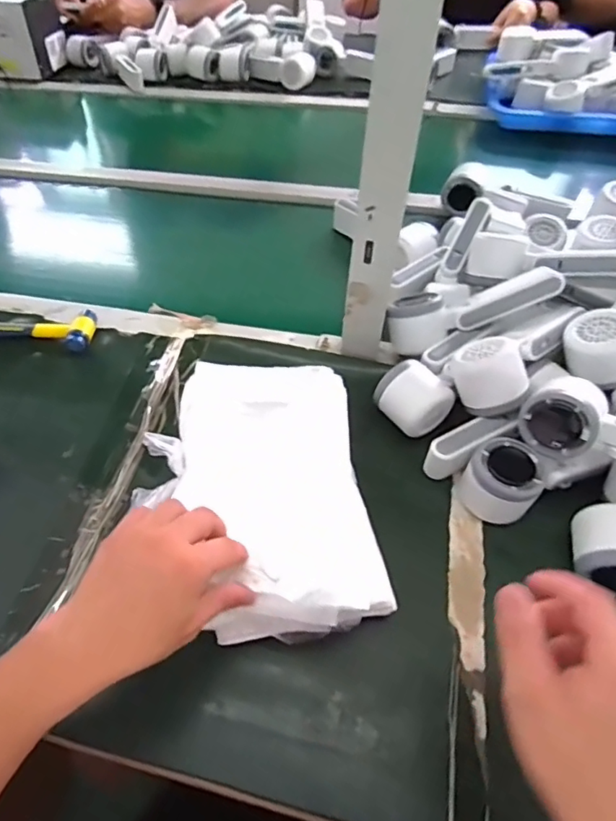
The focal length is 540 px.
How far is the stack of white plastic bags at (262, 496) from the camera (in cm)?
45.3
